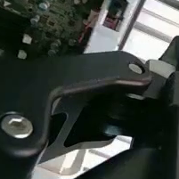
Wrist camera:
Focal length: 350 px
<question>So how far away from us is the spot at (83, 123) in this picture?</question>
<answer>I'd say 4.4 in.</answer>
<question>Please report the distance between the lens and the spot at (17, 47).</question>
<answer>The camera is 15.7 in from the spot at (17, 47).</answer>
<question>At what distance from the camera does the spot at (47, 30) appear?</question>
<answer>Estimated at 15.0 in.</answer>
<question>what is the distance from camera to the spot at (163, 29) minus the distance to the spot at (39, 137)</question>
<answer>Estimated 11.5 in.</answer>
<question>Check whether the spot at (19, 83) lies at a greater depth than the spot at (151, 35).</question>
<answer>No.</answer>
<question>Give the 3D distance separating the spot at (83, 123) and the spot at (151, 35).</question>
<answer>About 11.1 in apart.</answer>
